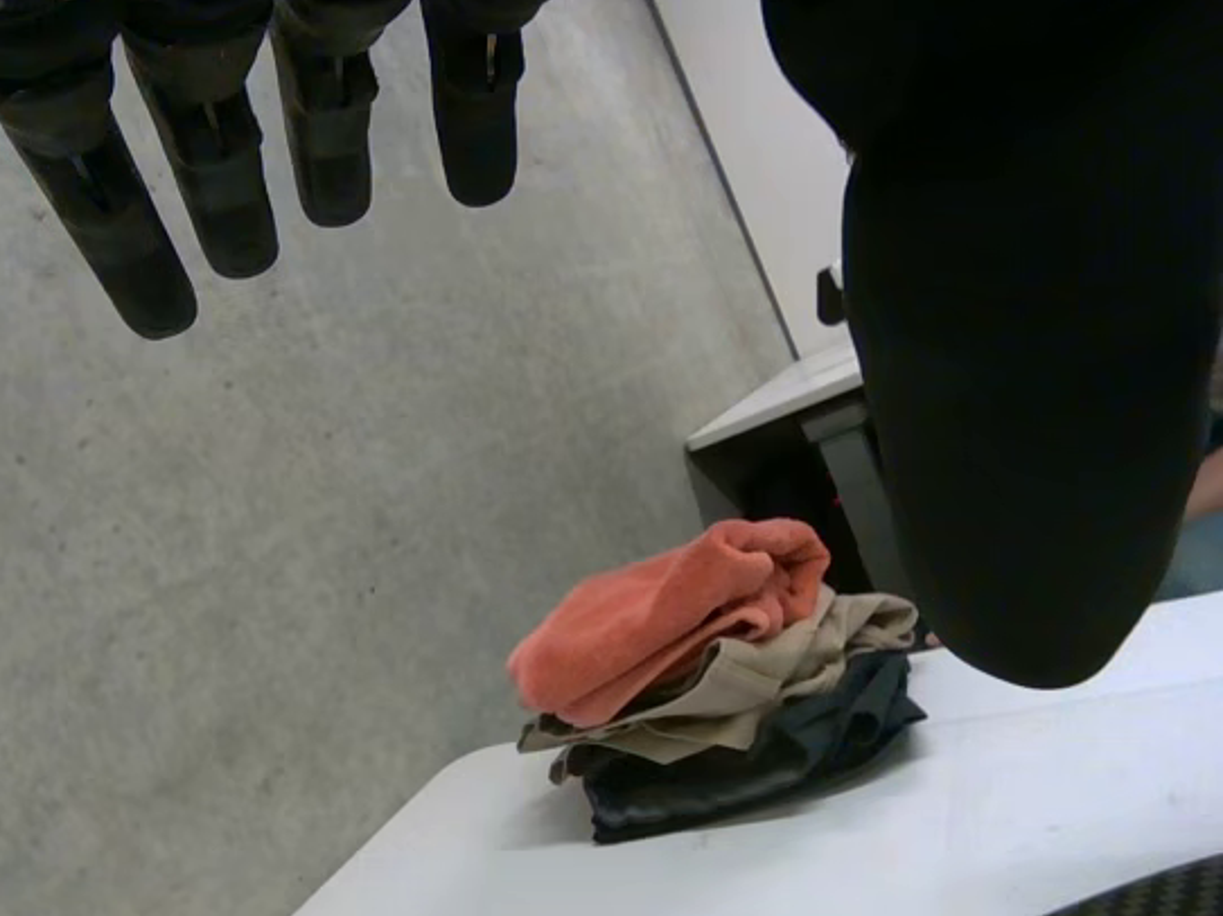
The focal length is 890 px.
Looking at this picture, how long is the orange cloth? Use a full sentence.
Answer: A ruler laid along the orange cloth would read about 24.0 centimeters.
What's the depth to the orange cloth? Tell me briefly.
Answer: The depth at the orange cloth is 58.6 centimeters.
